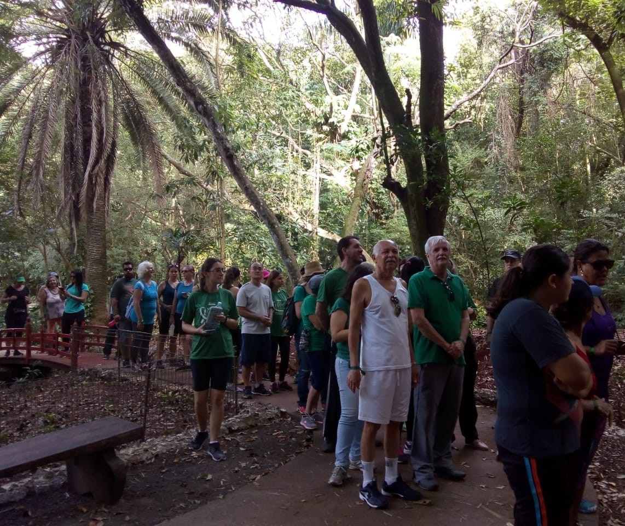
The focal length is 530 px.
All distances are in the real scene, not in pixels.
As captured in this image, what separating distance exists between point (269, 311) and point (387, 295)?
146 inches

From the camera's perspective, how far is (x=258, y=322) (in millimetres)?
7254

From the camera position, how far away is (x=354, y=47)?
7648 millimetres

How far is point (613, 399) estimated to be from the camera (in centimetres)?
689

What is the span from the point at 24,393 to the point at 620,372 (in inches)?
383

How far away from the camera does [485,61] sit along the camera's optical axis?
1828cm

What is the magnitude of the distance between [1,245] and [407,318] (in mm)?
17875

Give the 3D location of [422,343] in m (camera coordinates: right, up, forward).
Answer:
(0.89, -0.65, 4.29)

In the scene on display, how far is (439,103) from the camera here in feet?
24.2

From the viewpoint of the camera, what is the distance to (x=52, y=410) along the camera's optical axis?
8086 mm

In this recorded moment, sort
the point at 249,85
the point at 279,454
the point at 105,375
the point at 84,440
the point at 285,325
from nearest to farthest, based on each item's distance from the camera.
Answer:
1. the point at 84,440
2. the point at 279,454
3. the point at 285,325
4. the point at 105,375
5. the point at 249,85

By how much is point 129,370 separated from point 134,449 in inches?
98.3

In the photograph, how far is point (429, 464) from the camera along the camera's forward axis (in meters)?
4.18

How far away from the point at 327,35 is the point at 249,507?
641 inches

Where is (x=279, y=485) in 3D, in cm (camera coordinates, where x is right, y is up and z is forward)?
(-27, -181, 432)

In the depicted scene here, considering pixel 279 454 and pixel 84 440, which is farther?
pixel 279 454

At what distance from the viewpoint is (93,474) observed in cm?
404

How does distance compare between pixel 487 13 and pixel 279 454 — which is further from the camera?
pixel 487 13

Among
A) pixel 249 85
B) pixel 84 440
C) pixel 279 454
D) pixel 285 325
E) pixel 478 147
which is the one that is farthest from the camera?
pixel 478 147

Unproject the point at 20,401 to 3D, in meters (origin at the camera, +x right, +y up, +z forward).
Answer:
(-4.99, -2.36, 9.07)

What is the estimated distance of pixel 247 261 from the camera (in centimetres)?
1611

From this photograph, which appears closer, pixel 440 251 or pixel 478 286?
pixel 440 251

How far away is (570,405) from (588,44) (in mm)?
10862
